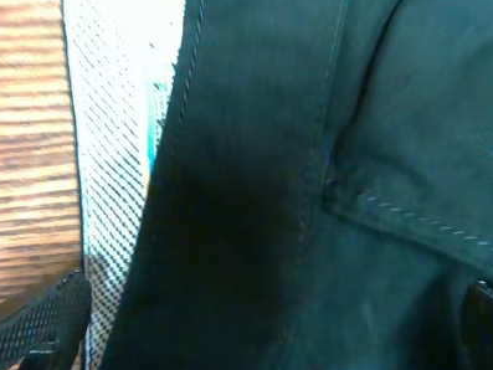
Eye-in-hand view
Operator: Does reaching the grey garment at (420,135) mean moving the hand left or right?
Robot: right
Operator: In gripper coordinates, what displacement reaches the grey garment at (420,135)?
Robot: right 3.9cm, up 2.7cm, forward 3.1cm
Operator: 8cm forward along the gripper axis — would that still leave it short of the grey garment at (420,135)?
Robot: no
